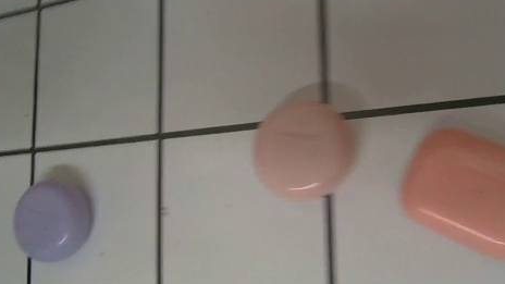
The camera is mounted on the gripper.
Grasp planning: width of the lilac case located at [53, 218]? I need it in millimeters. about 47 millimeters
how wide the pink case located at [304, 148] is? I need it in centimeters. about 4.8 centimeters
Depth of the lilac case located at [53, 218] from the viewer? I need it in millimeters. about 251 millimeters
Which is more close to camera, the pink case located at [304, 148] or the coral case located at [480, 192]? the coral case
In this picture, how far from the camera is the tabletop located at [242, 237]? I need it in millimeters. about 229 millimeters
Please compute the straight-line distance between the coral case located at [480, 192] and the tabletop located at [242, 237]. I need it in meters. about 0.119 meters
